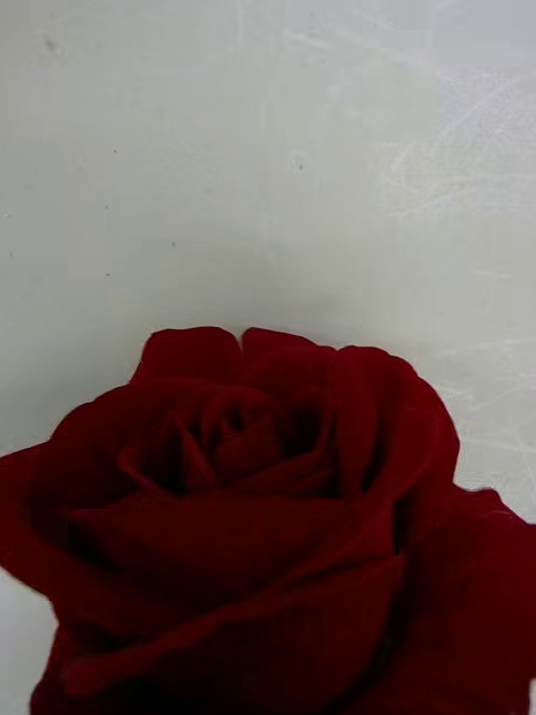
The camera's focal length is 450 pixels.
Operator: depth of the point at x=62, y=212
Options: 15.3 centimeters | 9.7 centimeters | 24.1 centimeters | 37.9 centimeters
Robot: 9.7 centimeters
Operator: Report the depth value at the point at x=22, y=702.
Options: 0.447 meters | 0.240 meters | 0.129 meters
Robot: 0.129 meters
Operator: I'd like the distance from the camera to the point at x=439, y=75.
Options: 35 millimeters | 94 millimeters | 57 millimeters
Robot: 94 millimeters
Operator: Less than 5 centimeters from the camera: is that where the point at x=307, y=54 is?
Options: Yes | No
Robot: No
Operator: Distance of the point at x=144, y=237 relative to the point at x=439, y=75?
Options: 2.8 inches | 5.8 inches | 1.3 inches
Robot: 2.8 inches
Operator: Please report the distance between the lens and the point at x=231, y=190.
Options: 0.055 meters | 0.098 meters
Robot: 0.098 meters
